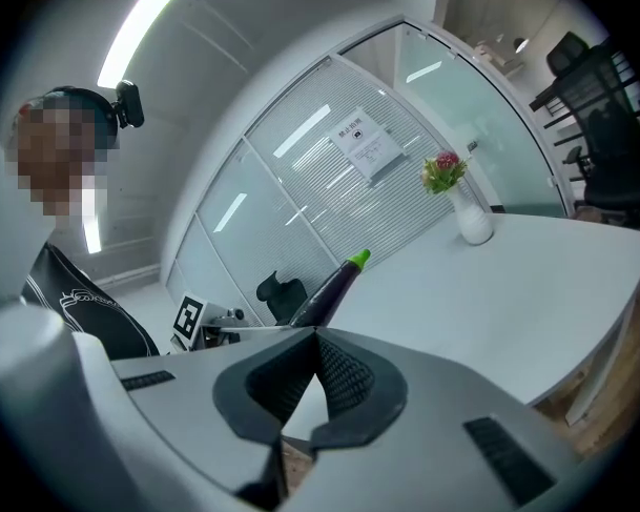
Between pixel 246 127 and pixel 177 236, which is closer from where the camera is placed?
pixel 246 127

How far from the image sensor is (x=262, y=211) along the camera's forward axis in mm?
1379

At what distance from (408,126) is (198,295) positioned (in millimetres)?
3234

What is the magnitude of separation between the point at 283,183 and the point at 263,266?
0.799 m

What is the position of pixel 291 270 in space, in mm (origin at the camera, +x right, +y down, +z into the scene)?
(-254, 132, 1409)

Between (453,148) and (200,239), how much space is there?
2.754m

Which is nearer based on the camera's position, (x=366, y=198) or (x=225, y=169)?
(x=366, y=198)

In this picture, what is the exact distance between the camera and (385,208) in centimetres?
103.9

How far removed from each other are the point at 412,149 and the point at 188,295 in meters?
1.346

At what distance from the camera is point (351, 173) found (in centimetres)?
105.9

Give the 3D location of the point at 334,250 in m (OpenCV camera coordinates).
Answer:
(0.115, -0.041, 1.232)

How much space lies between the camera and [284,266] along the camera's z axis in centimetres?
142.6

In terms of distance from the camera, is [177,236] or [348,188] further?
[177,236]

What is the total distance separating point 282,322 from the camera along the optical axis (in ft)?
4.111

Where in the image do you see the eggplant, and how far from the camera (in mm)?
(333,292), 187 mm

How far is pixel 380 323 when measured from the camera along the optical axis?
1.538 feet

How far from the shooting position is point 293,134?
1121 mm

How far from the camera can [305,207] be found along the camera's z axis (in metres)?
1.234
